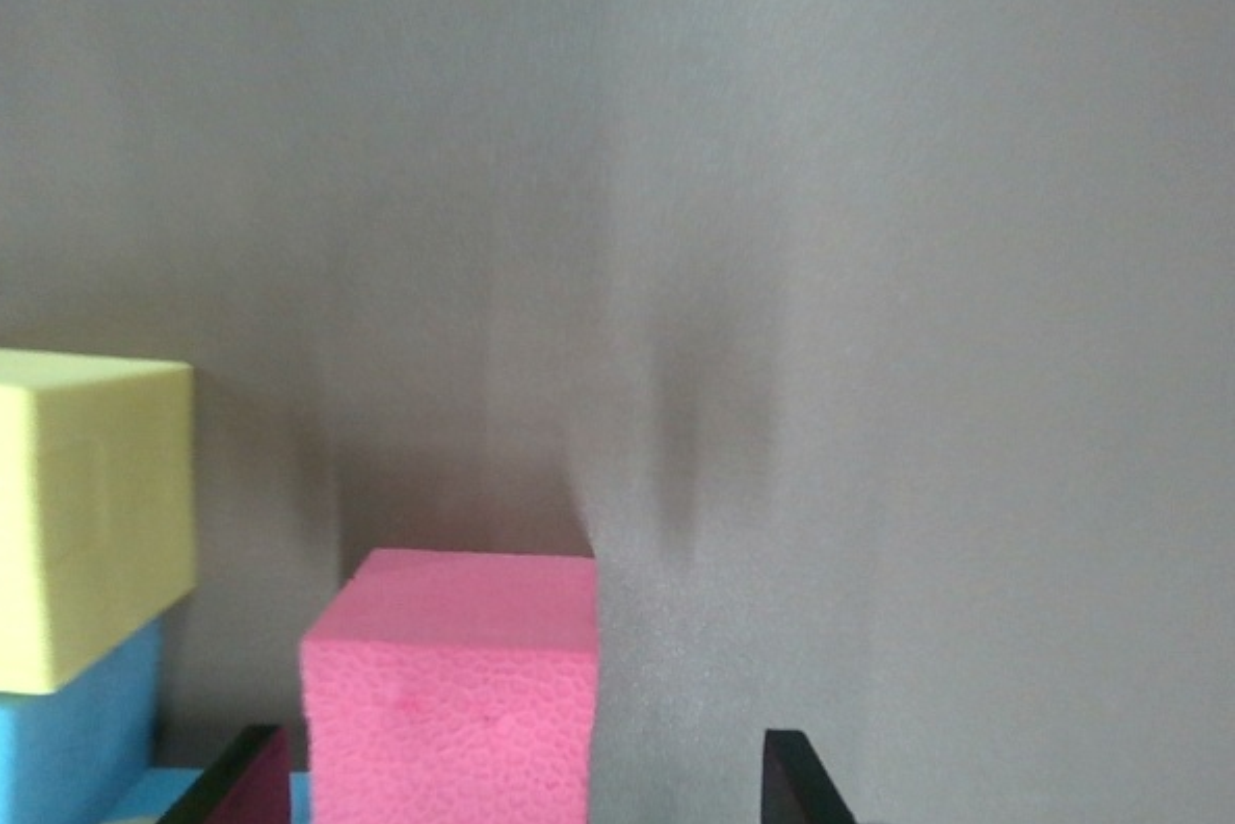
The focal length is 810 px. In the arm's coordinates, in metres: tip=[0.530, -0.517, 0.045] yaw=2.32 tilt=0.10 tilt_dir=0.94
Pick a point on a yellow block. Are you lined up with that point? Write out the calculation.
Yellow block: pixel (40, 517)
Going straight down, the gripper lands at: (525, 775)
Error right in the picture ≈ -0.089 m
Error up in the picture ≈ 0.057 m
Picture right, in the arm's axes = (cos(yaw), sin(yaw)) = (cos(2.32), sin(2.32)) = (-0.681, 0.732)
Picture up, in the arm's axes = (-sin(yaw), cos(yaw)) = (-0.732, -0.681)
Move = error right * picture right + error up * picture up = -0.089 * (-0.681, 0.732) + 0.057 * (-0.732, -0.681) = (0.019, -0.104) m
New position = tip + move = (0.530, -0.517) + (0.019, -0.104) = (0.549, -0.621) m
Distance to move = sqrt(0.019^2 + (-0.104)^2) = 0.106 m
Lined up (within 0.02 m)? 0.106 >= 0.02, so no
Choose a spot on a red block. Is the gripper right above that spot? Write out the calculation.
Red block: pixel (450, 723)
Going straight down, the gripper lands at: (525, 775)
Error right in the picture ≈ -0.013 m
Error up in the picture ≈ 0.020 m
Picture right, in the arm's axes = (cos(yaw), sin(yaw)) = (cos(2.32), sin(2.32)) = (-0.681, 0.732)
Picture up, in the arm's axes = (-sin(yaw), cos(yaw)) = (-0.732, -0.681)
Move = error right * picture right + error up * picture up = -0.013 * (-0.681, 0.732) + 0.020 * (-0.732, -0.681) = (-0.006, -0.023) m
New position = tip + move = (0.530, -0.517) + (-0.006, -0.023) = (0.524, -0.540) m
Distance to move = sqrt((-0.006)^2 + (-0.023)^2) = 0.024 m
Lined up (within 0.02 m)? 0.024 >= 0.02, so no
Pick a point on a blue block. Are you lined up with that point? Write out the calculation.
Blue block: pixel (19, 752)
Going straight down, the gripper lands at: (525, 775)
Error right in the picture ≈ -0.101 m
Error up in the picture ≈ 0.009 m
Picture right, in the arm's axes = (cos(yaw), sin(yaw)) = (cos(2.32), sin(2.32)) = (-0.681, 0.732)
Picture up, in the arm's axes = (-sin(yaw), cos(yaw)) = (-0.732, -0.681)
Move = error right * picture right + error up * picture up = -0.101 * (-0.681, 0.732) + 0.009 * (-0.732, -0.681) = (0.062, -0.080) m
New position = tip + move = (0.530, -0.517) + (0.062, -0.080) = (0.592, -0.597) m
Distance to move = sqrt(0.062^2 + (-0.080)^2) = 0.101 m
Lined up (within 0.02 m)? 0.101 >= 0.02, so no
